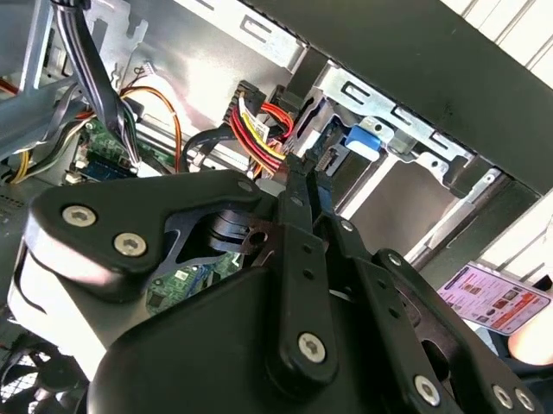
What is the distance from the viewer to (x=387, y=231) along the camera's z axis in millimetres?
249

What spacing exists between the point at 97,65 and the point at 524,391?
21.3 cm

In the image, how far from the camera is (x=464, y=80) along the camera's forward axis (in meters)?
0.134

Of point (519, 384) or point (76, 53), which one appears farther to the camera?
point (76, 53)

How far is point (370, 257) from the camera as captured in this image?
11.6cm

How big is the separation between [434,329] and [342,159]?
0.313ft

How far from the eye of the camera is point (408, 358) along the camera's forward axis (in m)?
0.070

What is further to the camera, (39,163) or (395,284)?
(39,163)

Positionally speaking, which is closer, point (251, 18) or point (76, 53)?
point (251, 18)

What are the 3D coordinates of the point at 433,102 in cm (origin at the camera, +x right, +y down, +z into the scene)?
(6.4, -4.2, 13.8)

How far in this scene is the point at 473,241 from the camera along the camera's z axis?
172 mm

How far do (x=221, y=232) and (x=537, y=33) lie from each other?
0.334m

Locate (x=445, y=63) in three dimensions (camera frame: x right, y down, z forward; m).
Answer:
(0.065, -0.055, 0.130)

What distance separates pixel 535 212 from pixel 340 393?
1.342 ft

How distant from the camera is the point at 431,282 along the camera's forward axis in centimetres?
18.6

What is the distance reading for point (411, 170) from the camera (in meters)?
0.252

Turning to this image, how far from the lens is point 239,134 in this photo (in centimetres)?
16.4

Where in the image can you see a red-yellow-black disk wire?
[249, 134]
